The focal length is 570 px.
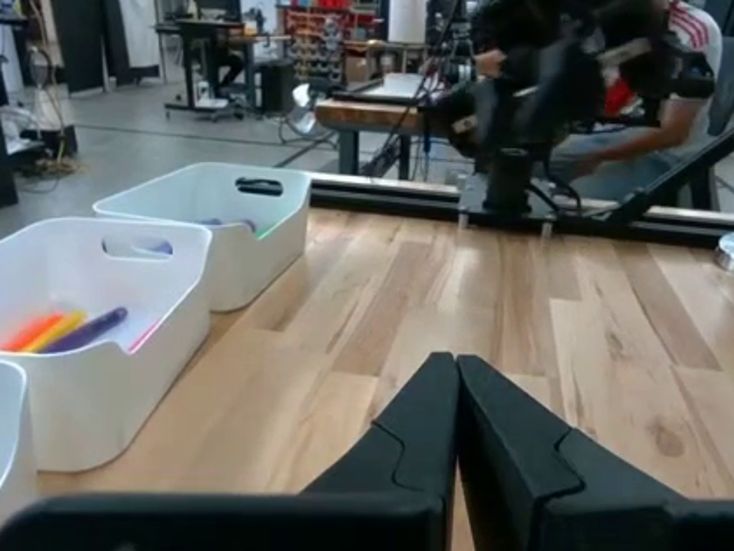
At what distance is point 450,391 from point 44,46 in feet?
17.10

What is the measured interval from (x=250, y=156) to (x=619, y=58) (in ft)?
13.34

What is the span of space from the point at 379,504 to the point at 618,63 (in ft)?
1.37

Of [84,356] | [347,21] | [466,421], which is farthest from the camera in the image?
[347,21]

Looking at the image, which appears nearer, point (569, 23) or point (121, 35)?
point (569, 23)

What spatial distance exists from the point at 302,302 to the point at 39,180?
361.9 cm

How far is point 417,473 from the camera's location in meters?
0.06

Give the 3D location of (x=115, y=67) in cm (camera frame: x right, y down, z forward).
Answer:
(-208.9, -174.4, 492.0)

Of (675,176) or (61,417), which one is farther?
(675,176)

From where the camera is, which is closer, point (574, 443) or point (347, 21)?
point (574, 443)

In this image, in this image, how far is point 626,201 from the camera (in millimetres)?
692

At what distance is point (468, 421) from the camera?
0.280 ft

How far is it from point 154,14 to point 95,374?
17.443 ft

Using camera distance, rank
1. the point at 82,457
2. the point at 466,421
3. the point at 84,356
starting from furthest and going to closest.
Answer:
the point at 82,457 → the point at 84,356 → the point at 466,421

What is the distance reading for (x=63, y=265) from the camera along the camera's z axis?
463 mm

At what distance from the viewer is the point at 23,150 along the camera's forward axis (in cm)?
364.9

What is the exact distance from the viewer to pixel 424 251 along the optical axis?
2.093 feet

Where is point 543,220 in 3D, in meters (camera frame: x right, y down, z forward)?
(0.224, -0.070, 0.702)

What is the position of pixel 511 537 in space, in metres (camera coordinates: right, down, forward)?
(0.018, 0.033, 0.070)

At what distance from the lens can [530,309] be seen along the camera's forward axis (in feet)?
1.69

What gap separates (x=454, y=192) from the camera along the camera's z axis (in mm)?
782

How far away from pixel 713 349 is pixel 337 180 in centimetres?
54.1

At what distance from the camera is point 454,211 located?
2.423 ft
